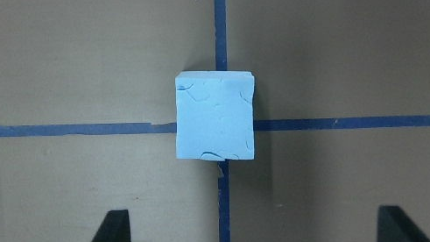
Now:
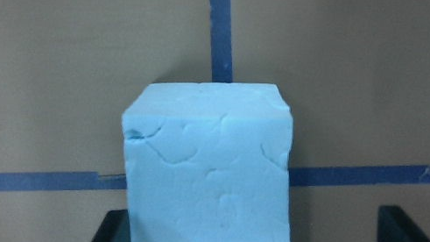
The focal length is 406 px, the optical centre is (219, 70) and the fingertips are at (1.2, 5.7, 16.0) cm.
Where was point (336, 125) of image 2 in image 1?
[284, 95]
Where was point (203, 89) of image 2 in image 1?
[211, 73]
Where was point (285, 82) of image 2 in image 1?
[255, 70]
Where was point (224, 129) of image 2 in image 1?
[223, 84]
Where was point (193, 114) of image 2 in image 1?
[208, 78]
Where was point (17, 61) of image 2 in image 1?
[108, 59]
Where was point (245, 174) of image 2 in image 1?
[232, 106]
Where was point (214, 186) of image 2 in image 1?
[218, 112]
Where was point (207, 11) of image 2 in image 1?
[213, 32]
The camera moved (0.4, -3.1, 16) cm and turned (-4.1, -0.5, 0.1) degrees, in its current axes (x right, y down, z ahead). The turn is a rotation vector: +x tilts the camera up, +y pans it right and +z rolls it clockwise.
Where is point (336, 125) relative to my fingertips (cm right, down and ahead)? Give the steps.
In image 1: (284, 95)
Lens distortion: small
With the camera's turn undone = (284, 95) rotated by (4.1, 0.5, -0.1) degrees = (288, 66)
Shift in y = 66 - 125 = -59 px
Pixels from centre = 66 - 70 = -4 px
Depth = (focal length * move down - pixels from centre * move ahead) / shift = (406 * (-3.1) - (-4) * 16) / (-59) = (-1258.6 - (-64)) / (-59) = -1194.6 / (-59) = 20.2 cm
Right of the camera = (x - centre x) * depth / focal length = (336 - 219) * 20.2 / 406 = 5.8 cm
Down from the camera = (y - centre y) * depth / focal length = (125 - 70) * 20.2 / 406 = 2.7 cm
Offset = (right, down, depth) - fingertips = (5.8, 2.7, 20.2) - (1.2, 5.7, 16.0) = (4.6, -3.0, 4.2) cm
Is that point where the fingertips would close? no
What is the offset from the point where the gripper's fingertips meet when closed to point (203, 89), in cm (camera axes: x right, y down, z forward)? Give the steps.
In image 1: (211, 73)
Lens distortion: small
With the camera's turn undone = (211, 73) rotated by (4.1, 0.5, -0.1) degrees = (215, 44)
Shift in y = 44 - 89 = -45 px
Pixels from centre = 44 - 70 = -26 px
Depth = (focal length * move down - pixels from centre * move ahead) / shift = (406 * (-3.1) - (-26) * 16) / (-45) = (-1258.6 - (-416)) / (-45) = -842.6 / (-45) = 18.7 cm
Right of the camera = (x - centre x) * depth / focal length = (203 - 219) * 18.7 / 406 = -0.7 cm
Down from the camera = (y - centre y) * depth / focal length = (89 - 70) * 18.7 / 406 = 0.9 cm
Offset = (right, down, depth) - fingertips = (-0.7, 0.9, 18.7) - (1.2, 5.7, 16.0) = (-1.9, -4.8, 2.7) cm
Is that point where the fingertips would close? no
